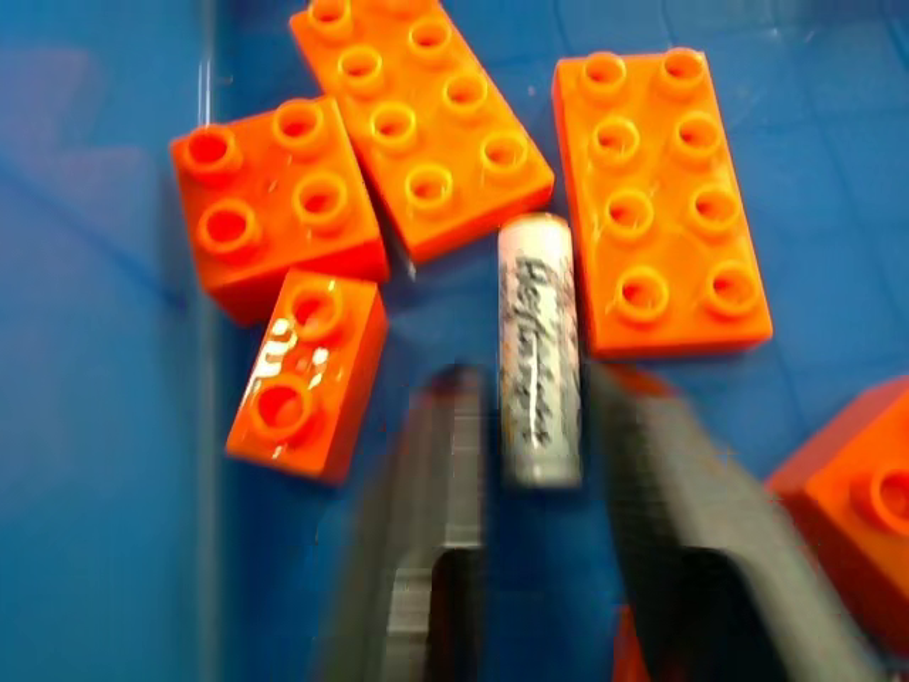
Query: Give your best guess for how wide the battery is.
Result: 1.3 centimetres
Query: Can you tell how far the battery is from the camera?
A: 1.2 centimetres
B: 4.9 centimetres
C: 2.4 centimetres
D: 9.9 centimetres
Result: D
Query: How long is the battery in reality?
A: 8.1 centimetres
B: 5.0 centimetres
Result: B
